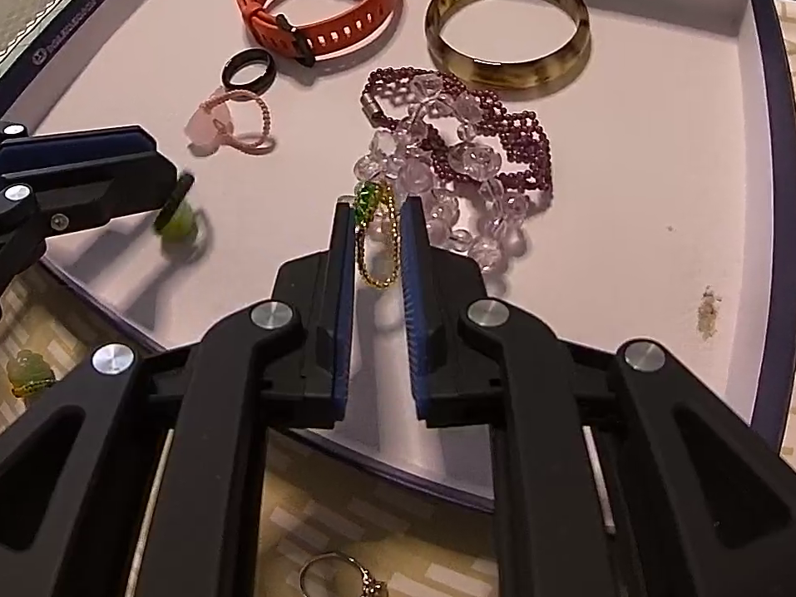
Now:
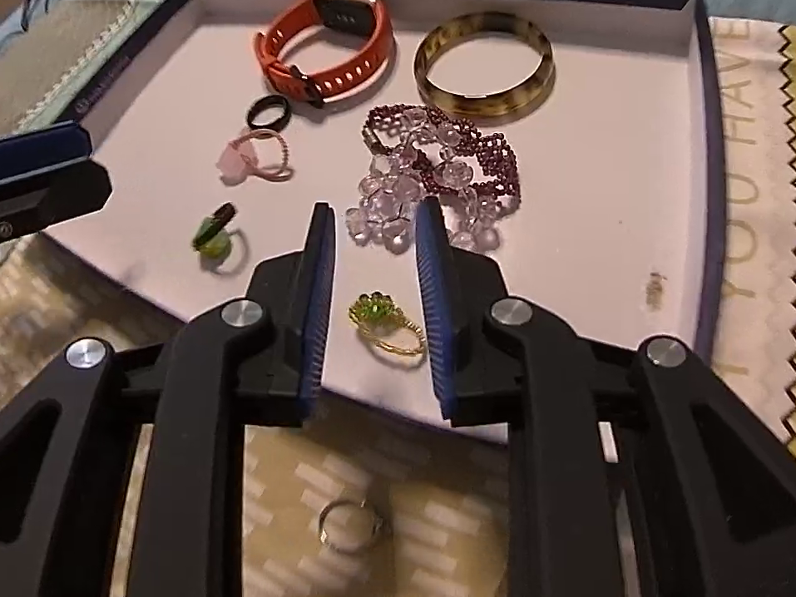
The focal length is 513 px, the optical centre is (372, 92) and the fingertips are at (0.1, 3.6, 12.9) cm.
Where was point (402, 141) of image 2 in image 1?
[410, 114]
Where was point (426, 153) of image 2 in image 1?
[438, 129]
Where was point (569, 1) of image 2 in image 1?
out of view
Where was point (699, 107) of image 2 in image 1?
[759, 96]
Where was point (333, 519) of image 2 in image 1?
[316, 574]
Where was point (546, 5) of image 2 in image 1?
out of view
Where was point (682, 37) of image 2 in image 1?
[733, 14]
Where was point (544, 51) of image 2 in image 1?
[580, 15]
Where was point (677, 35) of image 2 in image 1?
[728, 10]
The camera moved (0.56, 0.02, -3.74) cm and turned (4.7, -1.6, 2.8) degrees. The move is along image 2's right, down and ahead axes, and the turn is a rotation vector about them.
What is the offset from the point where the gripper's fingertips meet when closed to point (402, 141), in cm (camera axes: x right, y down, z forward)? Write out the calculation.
In image 1: (410, 114)
Lens distortion: small
With the camera's turn undone = (410, 114) rotated by (-4.7, 1.6, -2.8) degrees = (427, 154)
Parallax in x = 427 - 402 = 25 px
Pixels from centre = 427 - 372 = 55 px
Depth = (focal length × move right - pixels from centre × move ahead) / parallax = (513 × 0.56 - 55 × (-3.74)) / 25 = (287.28 - (-205.7)) / 25 = 492.98 / 25 = 19.7 cm
Right of the camera = (x - centre x) × depth / focal length = (402 - 372) × 19.7 / 513 = 1.2 cm
Down from the camera = (y - centre y) × depth / focal length = (141 - 92) × 19.7 / 513 = 1.9 cm
From the fingertips = (right, down, depth) - fingertips = (1.2, 1.9, 19.7) - (0.1, 3.6, 12.9) = (1.1, -1.7, 6.8) cm
Would closing now pinch that exact spot? no
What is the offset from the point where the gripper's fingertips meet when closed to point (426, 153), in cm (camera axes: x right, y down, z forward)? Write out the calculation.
In image 1: (438, 129)
Lens distortion: small
With the camera's turn undone = (438, 129) rotated by (-4.7, 1.6, -2.8) degrees = (456, 168)
Parallax in x = 456 - 426 = 30 px
Pixels from centre = 456 - 372 = 84 px
Depth = (focal length × move right - pixels from centre × move ahead) / parallax = (513 × 0.56 - 84 × (-3.74)) / 30 = (287.28 - (-314.16)) / 30 = 601.44 / 30 = 20.0 cm
Right of the camera = (x - centre x) × depth / focal length = (426 - 372) × 20.0 / 513 = 2.1 cm
Down from the camera = (y - centre y) × depth / focal length = (153 - 92) × 20.0 / 513 = 2.4 cm
From the fingertips = (right, down, depth) - fingertips = (2.1, 2.4, 20.0) - (0.1, 3.6, 12.9) = (2.0, -1.2, 7.1) cm
Would closing now pinch that exact spot? no
